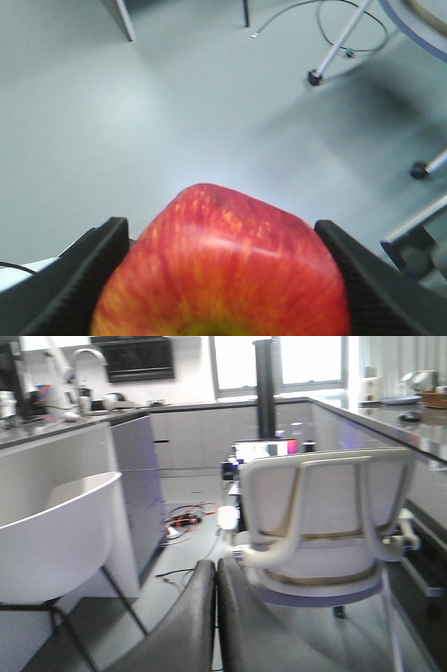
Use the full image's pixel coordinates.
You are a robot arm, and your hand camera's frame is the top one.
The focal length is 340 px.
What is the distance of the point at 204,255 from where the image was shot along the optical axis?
8.6 centimetres

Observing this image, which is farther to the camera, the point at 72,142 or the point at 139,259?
the point at 72,142

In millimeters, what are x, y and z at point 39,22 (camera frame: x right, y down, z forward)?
(-817, -601, 1574)

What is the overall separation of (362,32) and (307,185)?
778 mm

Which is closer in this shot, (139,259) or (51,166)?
(139,259)

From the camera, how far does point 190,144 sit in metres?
1.273

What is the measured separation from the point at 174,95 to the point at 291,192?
59.5 cm

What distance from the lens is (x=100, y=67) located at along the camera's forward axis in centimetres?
145.2

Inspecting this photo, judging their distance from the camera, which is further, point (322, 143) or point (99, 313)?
point (322, 143)

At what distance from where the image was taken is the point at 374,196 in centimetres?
117.0

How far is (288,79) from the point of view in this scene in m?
1.403

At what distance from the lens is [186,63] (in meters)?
1.452

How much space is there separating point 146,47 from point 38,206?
2.525ft

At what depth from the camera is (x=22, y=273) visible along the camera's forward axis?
1.433 ft

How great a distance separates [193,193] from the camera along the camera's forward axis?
113mm

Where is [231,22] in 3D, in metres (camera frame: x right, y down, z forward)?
(0.045, -0.601, 1.557)

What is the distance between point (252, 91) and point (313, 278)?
1.315m

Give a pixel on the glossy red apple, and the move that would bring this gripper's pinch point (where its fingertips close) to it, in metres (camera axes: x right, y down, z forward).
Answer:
[223, 266], offset (0.000, -0.003, -0.035)
